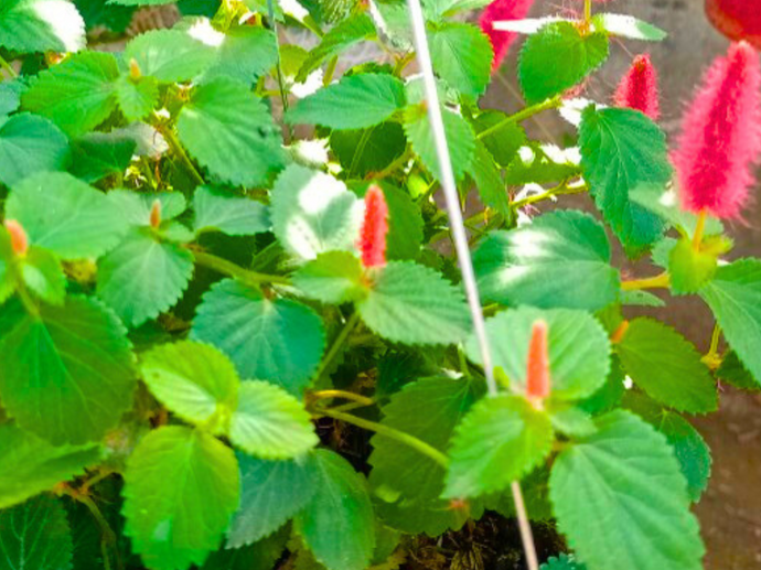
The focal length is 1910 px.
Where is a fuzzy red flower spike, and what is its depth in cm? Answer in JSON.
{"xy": [722, 135], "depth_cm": 51.5}
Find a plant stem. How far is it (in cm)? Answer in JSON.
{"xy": [387, 433], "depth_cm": 56.2}
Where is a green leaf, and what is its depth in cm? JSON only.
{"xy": [630, 515], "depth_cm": 48.9}
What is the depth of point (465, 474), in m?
0.48
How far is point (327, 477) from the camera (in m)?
0.55
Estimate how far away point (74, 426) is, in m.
0.51
